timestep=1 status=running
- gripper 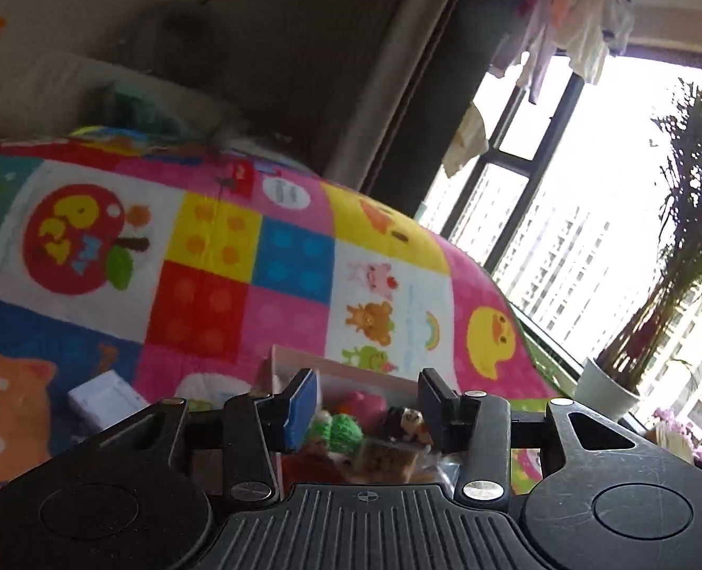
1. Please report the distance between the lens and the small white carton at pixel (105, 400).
241mm
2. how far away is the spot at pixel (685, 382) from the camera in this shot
1466mm
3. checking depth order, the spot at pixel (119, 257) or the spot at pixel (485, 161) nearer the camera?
The spot at pixel (119, 257)
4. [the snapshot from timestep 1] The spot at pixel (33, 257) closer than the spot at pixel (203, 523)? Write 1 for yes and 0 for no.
0
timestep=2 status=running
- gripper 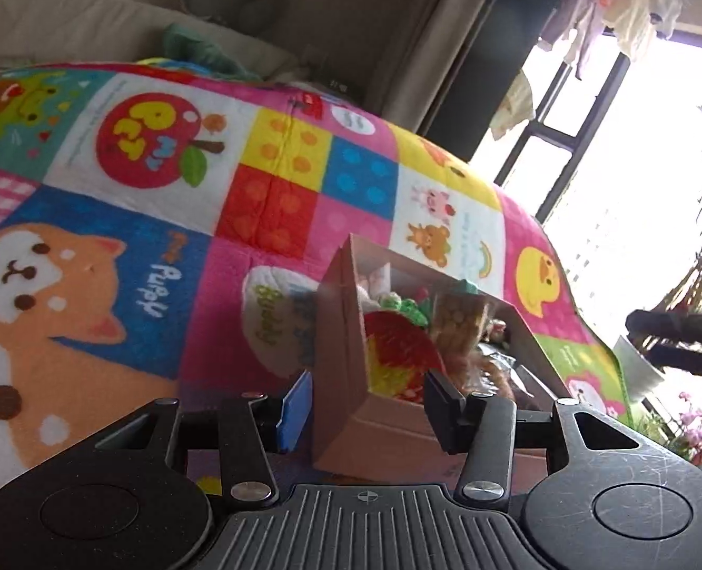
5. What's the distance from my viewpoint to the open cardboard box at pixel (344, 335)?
239mm
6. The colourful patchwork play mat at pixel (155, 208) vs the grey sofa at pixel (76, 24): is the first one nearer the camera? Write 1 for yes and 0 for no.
1
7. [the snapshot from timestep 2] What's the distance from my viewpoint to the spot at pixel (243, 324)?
287mm
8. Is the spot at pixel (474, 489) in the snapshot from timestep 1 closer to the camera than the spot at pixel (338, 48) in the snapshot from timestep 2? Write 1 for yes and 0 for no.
1
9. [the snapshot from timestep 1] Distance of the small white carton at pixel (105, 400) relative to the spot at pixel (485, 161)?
3449mm
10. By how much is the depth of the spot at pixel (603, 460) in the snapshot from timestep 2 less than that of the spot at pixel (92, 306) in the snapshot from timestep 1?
268mm
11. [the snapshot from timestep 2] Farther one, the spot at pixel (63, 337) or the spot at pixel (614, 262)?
The spot at pixel (614, 262)
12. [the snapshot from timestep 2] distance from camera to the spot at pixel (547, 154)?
2755mm
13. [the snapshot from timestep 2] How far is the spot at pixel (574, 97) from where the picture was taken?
2548mm
